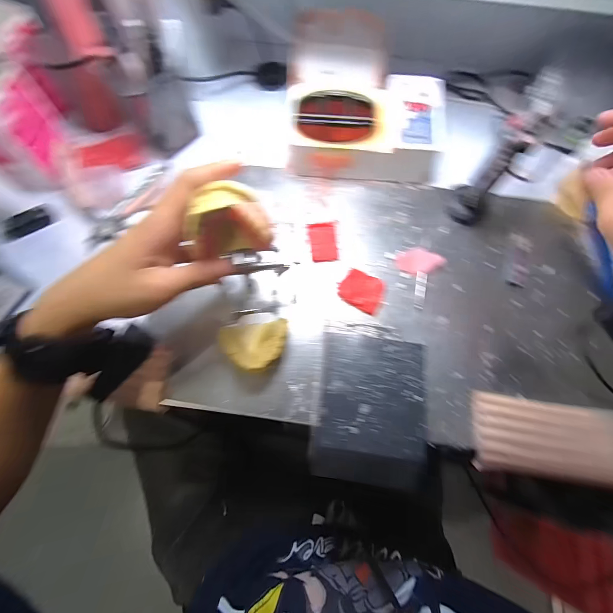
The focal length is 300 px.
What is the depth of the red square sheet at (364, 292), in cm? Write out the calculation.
Endpoints: (338, 283), (382, 302)
Real span ≈ 5.6 cm
Span in pixels = sqrt((382 - 338)^2 + (302 - 283)^2) = 48 px
Depth = focal length * real span / span in pixels = 300 * 5.6 / 48 = 35.0 cm
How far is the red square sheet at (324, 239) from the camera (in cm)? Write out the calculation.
Endpoints: (322, 222), (322, 262)
Real span ≈ 5.0 cm
Span in pixels = 262 - 222 = 40 px
Depth = focal length * real span / span in pixels = 300 * 5.0 / 40 = 37.5 cm
